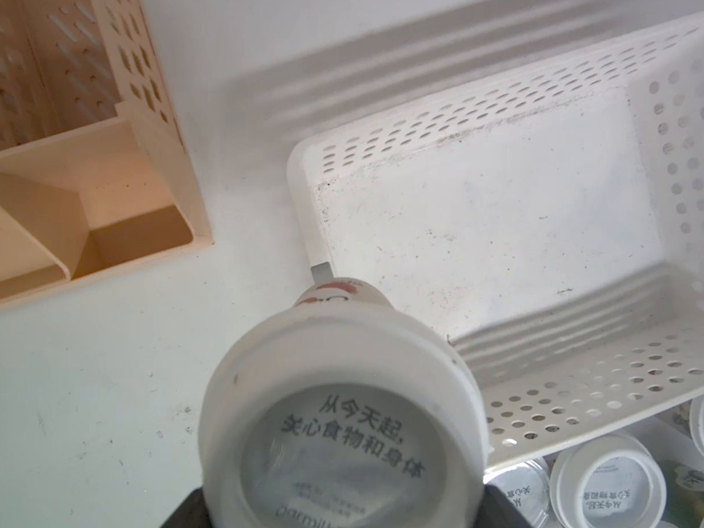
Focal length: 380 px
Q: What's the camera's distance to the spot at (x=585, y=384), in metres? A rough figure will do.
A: 0.28
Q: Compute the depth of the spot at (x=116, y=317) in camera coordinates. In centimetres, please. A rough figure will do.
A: 28
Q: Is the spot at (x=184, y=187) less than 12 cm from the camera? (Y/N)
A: N
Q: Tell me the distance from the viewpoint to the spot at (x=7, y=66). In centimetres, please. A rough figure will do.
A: 23
